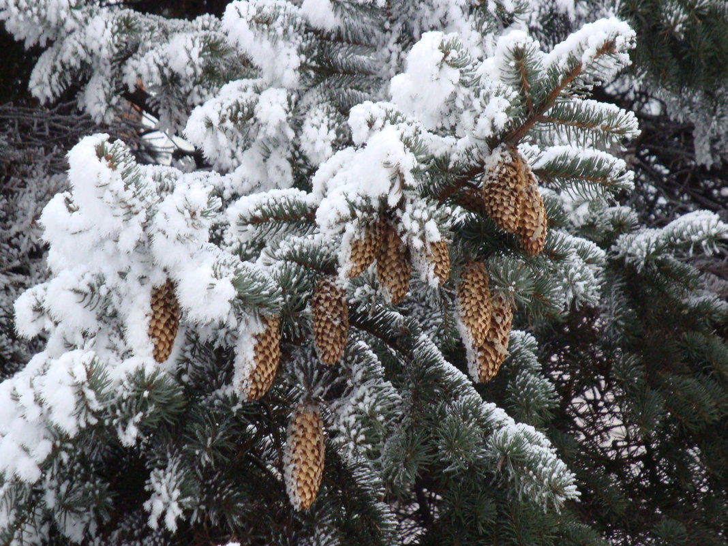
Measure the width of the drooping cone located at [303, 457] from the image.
The width of the drooping cone located at [303, 457] is 3.2 cm.
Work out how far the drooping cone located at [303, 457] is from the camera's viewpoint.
The range from the camera to the drooping cone located at [303, 457] is 78.9 cm.
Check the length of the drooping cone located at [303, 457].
The estimated length of the drooping cone located at [303, 457] is 8.6 cm.
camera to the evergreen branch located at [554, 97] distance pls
From the viewpoint of this photo, the evergreen branch located at [554, 97] is 75.2 cm away.
